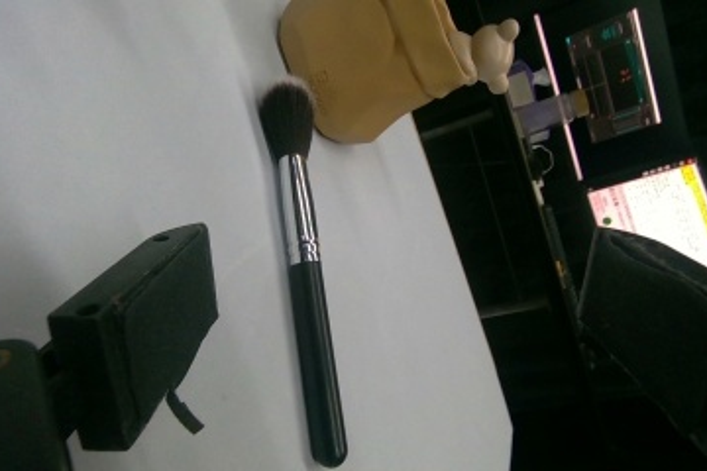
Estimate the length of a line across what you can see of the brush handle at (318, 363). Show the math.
Real size ~ 1.1 cm
Opposite edges: (301, 366), (332, 362)
Size in pixels = sqrt((332 - 301)**2 + (366 - 362)**2) = 31 px
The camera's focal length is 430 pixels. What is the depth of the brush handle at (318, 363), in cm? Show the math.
Distance = focal length * real size / size in pixels = 430 * 1.1 / 31 = 15.3 cm
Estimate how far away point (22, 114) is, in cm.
9.7
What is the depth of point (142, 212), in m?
0.119
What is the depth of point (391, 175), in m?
0.312
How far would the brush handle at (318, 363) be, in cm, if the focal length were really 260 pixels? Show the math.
Distance = focal length * real size / size in pixels = 260 * 1.1 / 31 = 9.2 cm
